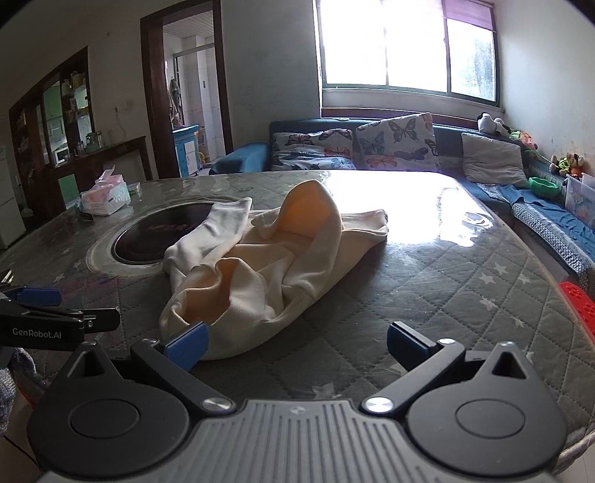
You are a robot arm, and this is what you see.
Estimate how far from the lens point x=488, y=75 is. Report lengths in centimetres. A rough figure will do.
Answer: 199 cm
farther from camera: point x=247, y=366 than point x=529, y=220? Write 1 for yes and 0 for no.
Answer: 0
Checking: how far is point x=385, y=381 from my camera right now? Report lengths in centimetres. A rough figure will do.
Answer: 18 cm
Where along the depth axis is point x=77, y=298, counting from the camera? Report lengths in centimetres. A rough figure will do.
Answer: 28 cm
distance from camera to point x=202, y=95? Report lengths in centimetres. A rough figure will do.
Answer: 366 cm
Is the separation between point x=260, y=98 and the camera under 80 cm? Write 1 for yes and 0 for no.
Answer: 0
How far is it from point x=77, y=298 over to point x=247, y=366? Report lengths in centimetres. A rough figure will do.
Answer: 27 cm
